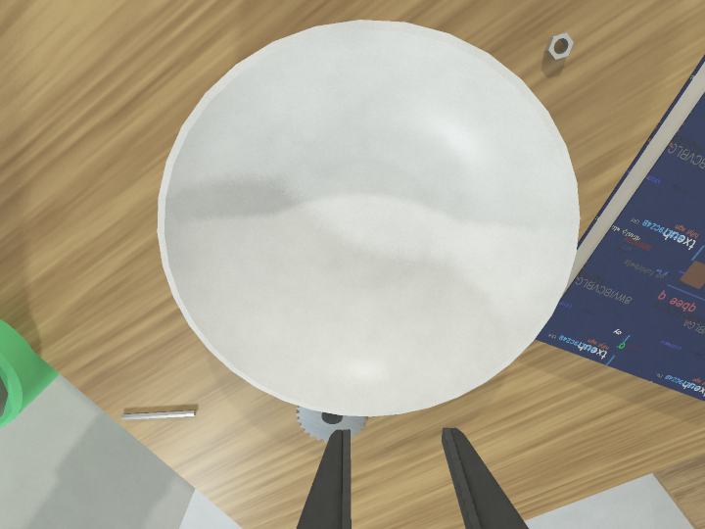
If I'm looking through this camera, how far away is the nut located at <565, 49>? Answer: 18.4 cm
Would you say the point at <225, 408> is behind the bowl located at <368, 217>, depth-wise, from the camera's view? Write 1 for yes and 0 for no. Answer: 1
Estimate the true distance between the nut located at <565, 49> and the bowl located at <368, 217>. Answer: 12.0 cm
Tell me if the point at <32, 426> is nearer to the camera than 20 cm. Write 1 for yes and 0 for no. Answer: 0
